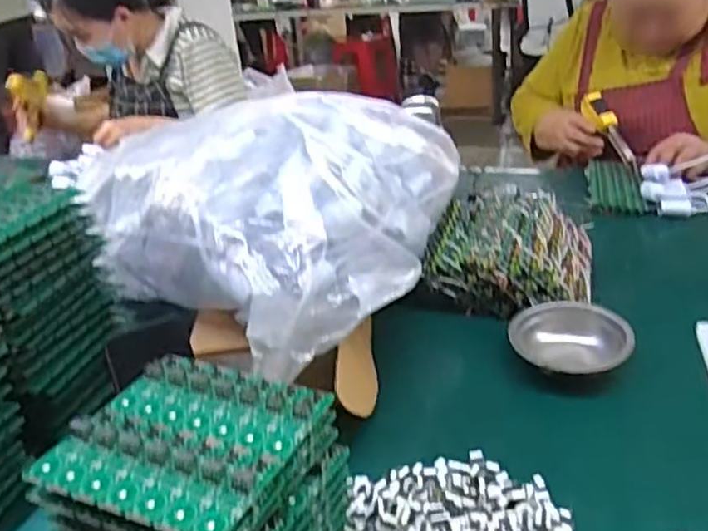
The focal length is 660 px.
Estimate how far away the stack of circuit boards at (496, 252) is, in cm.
87.5
